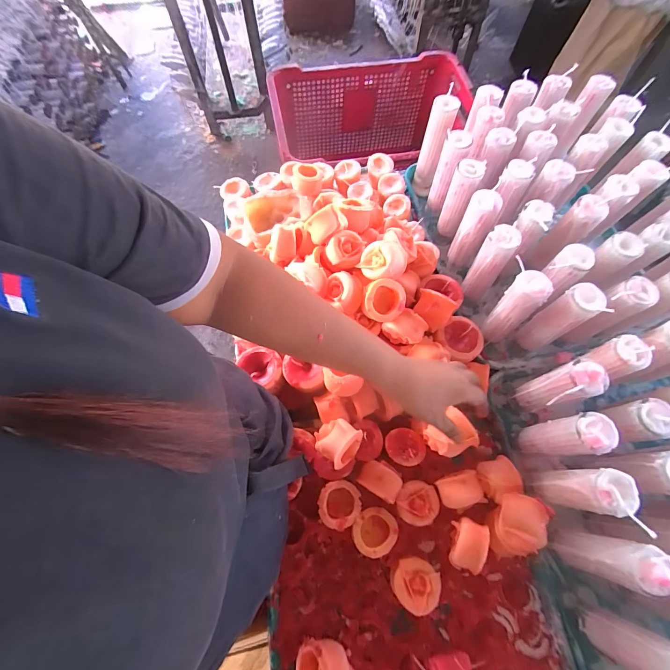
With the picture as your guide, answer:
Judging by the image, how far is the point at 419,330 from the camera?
45.7 centimetres

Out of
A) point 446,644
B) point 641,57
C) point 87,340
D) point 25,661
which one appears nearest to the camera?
point 25,661

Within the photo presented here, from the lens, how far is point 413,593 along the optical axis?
406mm

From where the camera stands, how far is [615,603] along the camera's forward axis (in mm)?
423

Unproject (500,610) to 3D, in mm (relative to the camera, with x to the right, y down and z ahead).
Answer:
(203, 336, 420)

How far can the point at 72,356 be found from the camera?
0.161 m

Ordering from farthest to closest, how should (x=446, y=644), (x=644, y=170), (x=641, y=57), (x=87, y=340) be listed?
(x=641, y=57), (x=644, y=170), (x=446, y=644), (x=87, y=340)

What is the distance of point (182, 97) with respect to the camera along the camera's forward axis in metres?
1.735

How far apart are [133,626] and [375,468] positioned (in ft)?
1.097

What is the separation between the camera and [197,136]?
6.061 feet

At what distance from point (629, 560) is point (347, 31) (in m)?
2.838

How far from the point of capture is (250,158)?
1754mm

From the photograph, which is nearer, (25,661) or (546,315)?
(25,661)

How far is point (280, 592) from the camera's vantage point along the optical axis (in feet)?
1.451

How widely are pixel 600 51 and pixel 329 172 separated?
160.1cm

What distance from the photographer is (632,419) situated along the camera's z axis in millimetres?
362

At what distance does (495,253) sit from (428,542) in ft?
1.278

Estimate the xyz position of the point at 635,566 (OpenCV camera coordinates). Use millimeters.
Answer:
(270, 208, 309)

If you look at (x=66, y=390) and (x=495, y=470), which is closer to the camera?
(x=66, y=390)

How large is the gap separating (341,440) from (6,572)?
31.9 cm

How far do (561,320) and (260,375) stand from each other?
0.407 m

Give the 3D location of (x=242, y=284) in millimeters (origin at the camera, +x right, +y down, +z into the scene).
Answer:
(-82, -45, 305)

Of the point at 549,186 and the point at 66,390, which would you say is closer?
the point at 66,390
